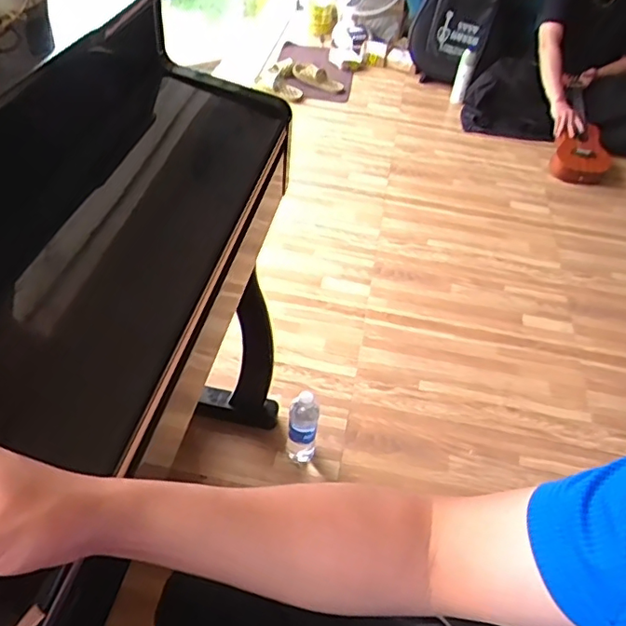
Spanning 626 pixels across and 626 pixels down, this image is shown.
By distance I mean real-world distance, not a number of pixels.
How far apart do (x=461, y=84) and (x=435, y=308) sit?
1.088 meters

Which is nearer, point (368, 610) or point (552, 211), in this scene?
point (368, 610)

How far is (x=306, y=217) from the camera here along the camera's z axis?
5.925 ft

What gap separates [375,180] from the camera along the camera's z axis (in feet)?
6.300

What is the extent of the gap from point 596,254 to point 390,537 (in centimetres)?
165.3

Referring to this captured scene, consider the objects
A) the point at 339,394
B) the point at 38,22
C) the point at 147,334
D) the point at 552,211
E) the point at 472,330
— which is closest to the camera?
the point at 38,22

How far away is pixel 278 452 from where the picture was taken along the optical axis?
1.241 m

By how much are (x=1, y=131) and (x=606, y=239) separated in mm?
1736

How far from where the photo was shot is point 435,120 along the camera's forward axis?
7.072 ft

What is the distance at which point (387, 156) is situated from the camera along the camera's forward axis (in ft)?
6.588

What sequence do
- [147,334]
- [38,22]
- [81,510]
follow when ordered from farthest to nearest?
[147,334], [38,22], [81,510]

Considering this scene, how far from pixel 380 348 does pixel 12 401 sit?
34.29 inches

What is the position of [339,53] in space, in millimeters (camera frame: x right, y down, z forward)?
(122, -1189, 2563)

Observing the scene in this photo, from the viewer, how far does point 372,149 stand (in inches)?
79.91

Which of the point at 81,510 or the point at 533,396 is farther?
the point at 533,396

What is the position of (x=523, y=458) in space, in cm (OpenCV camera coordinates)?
(48.6, 33.7, 129.4)

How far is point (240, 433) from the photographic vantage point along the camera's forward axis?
1288 mm

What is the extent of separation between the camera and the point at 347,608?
1.284 ft

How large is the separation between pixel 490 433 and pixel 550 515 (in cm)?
103.1

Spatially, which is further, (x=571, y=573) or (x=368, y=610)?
(x=368, y=610)

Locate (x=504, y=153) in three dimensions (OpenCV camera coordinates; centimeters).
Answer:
(70.6, -58.9, 206.3)

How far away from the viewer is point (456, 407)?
1.361m

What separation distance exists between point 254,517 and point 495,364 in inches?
47.87
